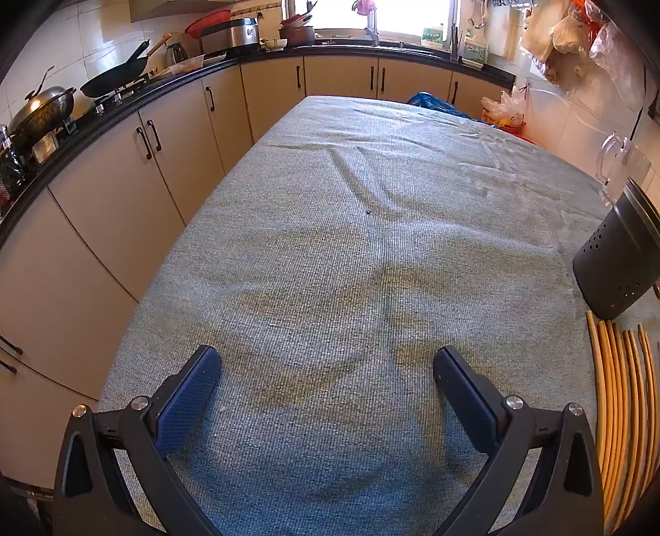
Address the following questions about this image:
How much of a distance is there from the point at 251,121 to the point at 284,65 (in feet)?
1.338

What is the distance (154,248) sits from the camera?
772mm

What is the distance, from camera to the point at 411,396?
0.099 meters

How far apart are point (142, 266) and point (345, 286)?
2.905ft

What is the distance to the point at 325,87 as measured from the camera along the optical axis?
3.405 feet

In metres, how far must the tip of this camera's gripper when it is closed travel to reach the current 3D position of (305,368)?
0.026

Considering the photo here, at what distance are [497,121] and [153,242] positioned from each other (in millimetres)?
1483

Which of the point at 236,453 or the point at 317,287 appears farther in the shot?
the point at 317,287

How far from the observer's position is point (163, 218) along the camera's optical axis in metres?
0.797

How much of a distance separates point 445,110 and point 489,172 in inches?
21.66

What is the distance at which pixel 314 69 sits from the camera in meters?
0.963

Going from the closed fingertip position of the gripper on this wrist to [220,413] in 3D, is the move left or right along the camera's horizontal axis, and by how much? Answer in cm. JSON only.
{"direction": "left", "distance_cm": 4.7}

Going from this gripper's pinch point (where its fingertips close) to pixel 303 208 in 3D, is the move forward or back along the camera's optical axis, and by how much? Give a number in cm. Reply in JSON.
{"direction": "forward", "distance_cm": 4.1}

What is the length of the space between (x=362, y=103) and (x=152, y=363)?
0.424 meters

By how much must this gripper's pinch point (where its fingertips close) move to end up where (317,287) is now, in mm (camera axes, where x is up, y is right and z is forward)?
(28, -5, 2)

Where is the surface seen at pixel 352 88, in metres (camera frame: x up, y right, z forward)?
(0.937, 0.126, 1.024)

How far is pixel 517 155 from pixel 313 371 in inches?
15.54

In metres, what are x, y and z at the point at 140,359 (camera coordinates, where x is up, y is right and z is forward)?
(-0.045, -0.099, 0.102)

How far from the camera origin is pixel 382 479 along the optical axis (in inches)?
3.00

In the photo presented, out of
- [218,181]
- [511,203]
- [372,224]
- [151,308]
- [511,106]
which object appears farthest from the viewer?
[218,181]

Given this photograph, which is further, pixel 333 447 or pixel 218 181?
pixel 218 181

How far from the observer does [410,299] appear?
128mm

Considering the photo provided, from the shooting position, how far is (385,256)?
0.146 m

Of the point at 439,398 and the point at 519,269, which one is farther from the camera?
the point at 519,269

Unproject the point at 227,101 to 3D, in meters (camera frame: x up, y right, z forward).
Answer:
(0.873, -0.504, 0.988)

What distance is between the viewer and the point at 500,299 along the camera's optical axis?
0.127 m

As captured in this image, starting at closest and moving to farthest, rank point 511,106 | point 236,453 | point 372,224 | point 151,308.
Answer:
point 236,453
point 151,308
point 372,224
point 511,106
